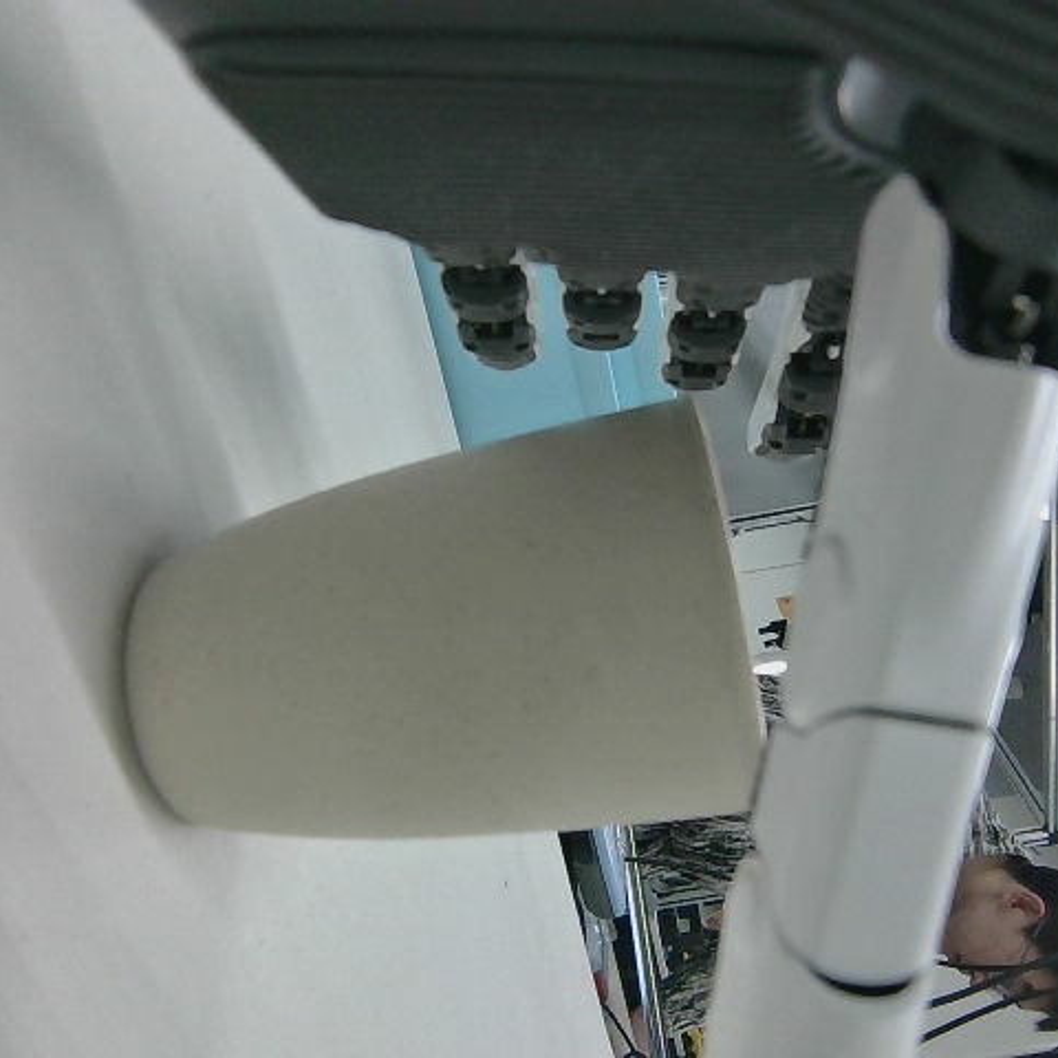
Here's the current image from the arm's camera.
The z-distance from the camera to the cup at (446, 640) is sixteen centimetres.
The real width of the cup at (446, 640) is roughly six centimetres.
